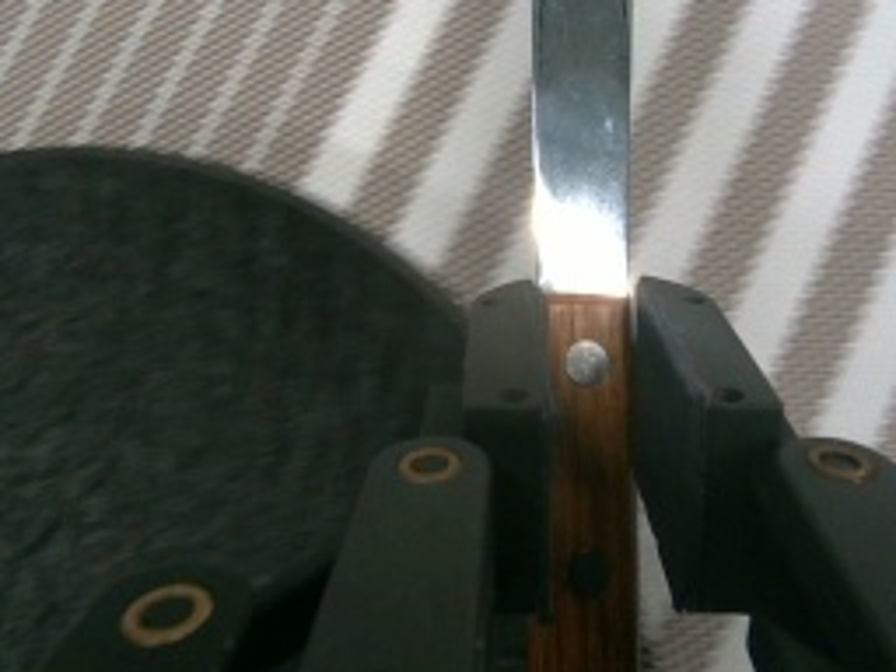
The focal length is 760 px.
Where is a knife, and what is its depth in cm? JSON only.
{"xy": [582, 642], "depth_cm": 9.1}
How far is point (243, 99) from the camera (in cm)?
16.2
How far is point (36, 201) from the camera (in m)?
0.14
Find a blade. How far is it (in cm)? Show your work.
Position in the image: (565, 176)
Endpoints: (533, 87), (628, 87)
Size in pixels = 628 - 533 = 95 px
True size ≈ 1.2 cm
Depth = focal length × true size / size in pixels = 760 × 1.2 / 95 = 9.6 cm
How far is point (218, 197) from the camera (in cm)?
13.5
